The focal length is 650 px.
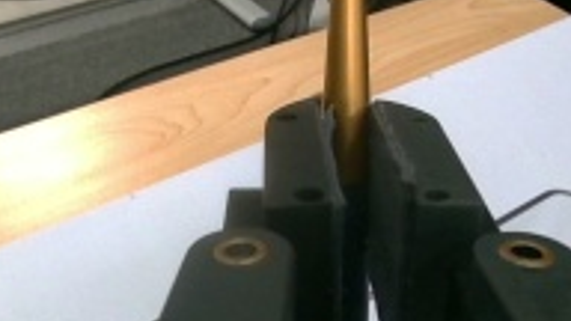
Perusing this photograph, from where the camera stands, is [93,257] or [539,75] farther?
[539,75]

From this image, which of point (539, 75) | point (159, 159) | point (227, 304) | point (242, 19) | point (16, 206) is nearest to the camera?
point (227, 304)

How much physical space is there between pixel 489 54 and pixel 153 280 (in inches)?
10.62

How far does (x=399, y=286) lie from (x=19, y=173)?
0.295m

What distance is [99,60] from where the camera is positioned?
1.529 meters

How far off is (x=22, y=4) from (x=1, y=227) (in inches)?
60.29

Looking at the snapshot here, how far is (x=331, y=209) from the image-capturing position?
0.087 metres

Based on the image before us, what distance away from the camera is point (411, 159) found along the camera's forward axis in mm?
96

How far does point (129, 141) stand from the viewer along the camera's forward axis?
36.5 cm

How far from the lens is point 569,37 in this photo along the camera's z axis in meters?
0.445

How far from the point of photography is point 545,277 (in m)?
0.073

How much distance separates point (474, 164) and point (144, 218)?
0.172 m

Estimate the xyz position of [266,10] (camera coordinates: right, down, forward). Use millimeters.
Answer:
(-48, -388, 1730)

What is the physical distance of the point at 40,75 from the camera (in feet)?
4.802

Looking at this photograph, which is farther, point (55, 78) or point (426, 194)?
point (55, 78)

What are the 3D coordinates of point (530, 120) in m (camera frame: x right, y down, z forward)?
(0.142, -0.023, 0.371)

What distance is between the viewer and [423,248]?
8.5cm
